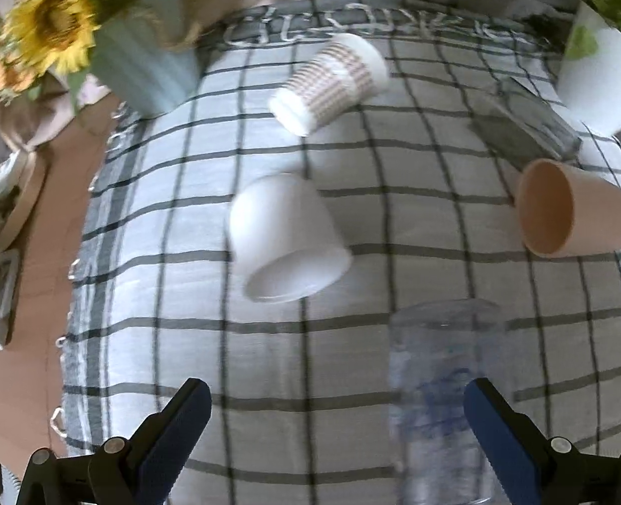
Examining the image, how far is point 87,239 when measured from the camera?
0.885 ft

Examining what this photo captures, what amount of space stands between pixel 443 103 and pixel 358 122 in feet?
0.314

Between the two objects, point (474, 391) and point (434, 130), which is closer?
point (474, 391)

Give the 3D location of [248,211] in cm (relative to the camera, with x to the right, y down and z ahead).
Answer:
(-3.6, -2.4, 17.7)

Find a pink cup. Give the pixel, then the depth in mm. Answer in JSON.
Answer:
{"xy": [572, 208], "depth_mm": 144}

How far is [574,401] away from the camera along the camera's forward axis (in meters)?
0.149

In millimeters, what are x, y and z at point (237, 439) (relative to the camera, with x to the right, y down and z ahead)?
(-53, 126, 179)

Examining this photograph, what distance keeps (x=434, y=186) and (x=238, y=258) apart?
0.164 m

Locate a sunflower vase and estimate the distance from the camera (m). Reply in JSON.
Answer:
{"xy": [144, 62], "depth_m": 0.245}

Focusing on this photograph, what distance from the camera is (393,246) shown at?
8.59 inches

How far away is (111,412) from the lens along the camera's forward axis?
7.71 inches

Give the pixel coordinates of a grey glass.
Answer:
(521,121)

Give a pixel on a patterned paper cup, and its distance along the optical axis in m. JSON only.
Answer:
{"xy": [328, 82], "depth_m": 0.229}

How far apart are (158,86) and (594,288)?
1.579ft

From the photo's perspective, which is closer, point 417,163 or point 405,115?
point 417,163

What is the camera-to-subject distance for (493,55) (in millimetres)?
308

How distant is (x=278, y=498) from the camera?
6.25 inches

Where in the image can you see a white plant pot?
(606, 73)

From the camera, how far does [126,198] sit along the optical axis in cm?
27.9

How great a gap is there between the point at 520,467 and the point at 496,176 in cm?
24.6

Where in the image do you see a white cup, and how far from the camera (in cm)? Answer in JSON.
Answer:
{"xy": [285, 238], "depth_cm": 16.0}

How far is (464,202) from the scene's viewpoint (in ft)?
0.739

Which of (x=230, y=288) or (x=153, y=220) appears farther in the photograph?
(x=153, y=220)
